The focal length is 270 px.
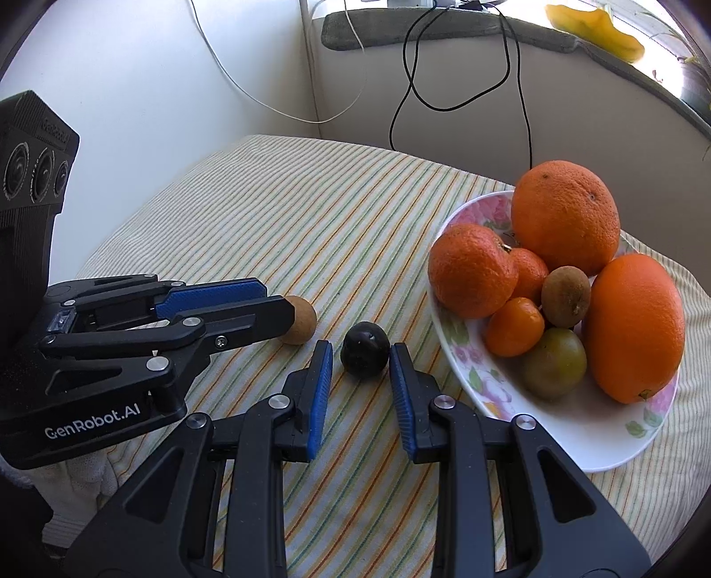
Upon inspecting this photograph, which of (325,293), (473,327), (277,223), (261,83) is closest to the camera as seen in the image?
(473,327)

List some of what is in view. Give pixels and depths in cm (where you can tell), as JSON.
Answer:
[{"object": "fruit bowl", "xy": [578, 440]}, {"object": "dark plum", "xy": [365, 349], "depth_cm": 11.5}]

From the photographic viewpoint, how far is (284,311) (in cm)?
11.5

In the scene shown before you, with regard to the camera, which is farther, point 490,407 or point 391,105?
point 391,105

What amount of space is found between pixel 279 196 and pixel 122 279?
15.7 cm

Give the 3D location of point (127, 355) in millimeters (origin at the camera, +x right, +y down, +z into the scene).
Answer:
(-73, 24, 62)

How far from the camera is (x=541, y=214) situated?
11.2 cm

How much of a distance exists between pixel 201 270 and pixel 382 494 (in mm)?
188

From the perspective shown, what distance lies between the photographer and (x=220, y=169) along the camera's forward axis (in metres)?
0.296

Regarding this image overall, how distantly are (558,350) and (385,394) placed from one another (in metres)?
0.081

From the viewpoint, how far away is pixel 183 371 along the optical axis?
0.213 ft

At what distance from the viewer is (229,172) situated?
284mm

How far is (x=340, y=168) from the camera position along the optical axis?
0.830 feet

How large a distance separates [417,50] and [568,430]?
467 millimetres

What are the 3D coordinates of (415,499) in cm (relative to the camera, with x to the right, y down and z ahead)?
(2.4, 9.0, 8.5)

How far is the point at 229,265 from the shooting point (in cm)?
18.5

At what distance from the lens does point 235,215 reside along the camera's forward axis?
22.4 cm

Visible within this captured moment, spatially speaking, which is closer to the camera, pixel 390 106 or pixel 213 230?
pixel 213 230
